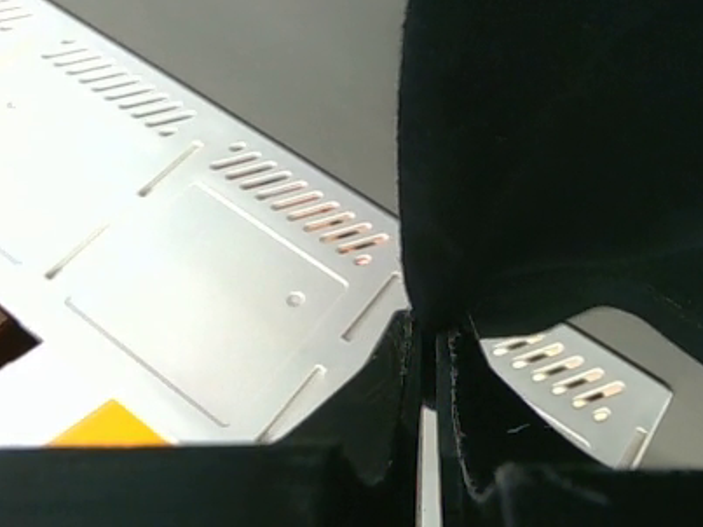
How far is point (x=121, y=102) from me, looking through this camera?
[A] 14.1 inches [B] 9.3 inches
[B] 9.3 inches
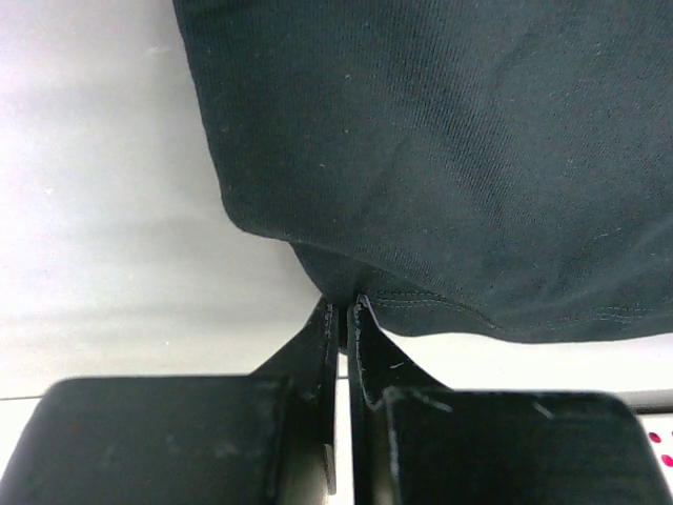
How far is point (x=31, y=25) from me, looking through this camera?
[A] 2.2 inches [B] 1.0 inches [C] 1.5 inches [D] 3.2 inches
[D] 3.2 inches
